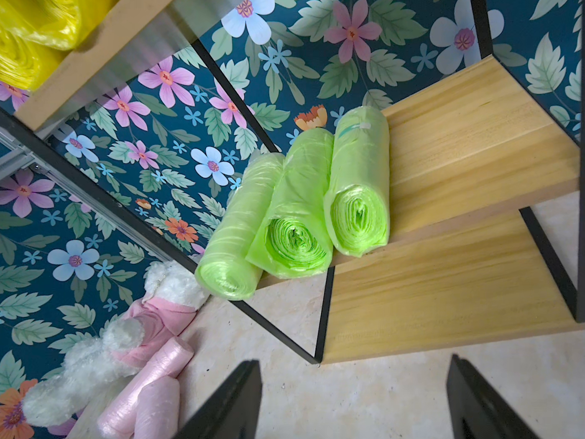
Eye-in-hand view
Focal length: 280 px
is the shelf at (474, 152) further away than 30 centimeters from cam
No.
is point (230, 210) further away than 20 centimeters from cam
Yes.
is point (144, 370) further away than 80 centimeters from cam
No.
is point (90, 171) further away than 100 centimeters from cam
No.
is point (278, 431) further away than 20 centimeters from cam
Yes.
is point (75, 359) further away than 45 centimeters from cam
Yes.
